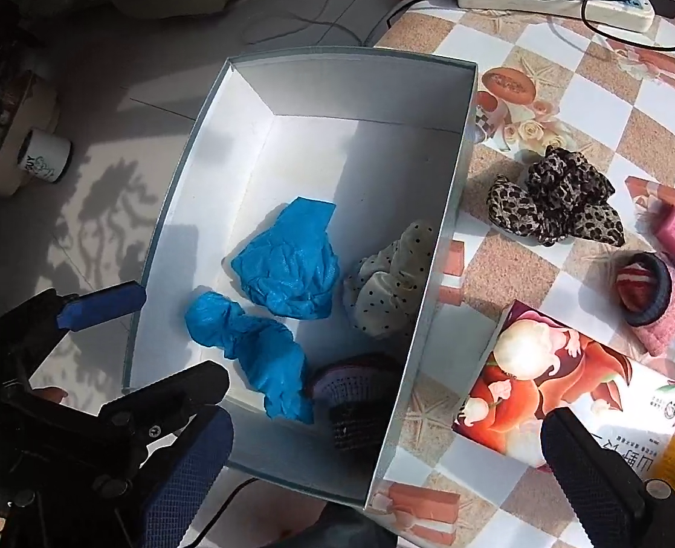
| true distance the point at column 494, row 437 to the point at column 308, row 400 | 14 centimeters. |
| the point at column 494, row 437 or the point at column 338, row 132 in front | The point at column 494, row 437. |
| deeper of the point at column 157, row 387 and the point at column 537, row 135 | The point at column 537, row 135. |
| the point at column 308, row 400 camera distance | 28 centimeters. |
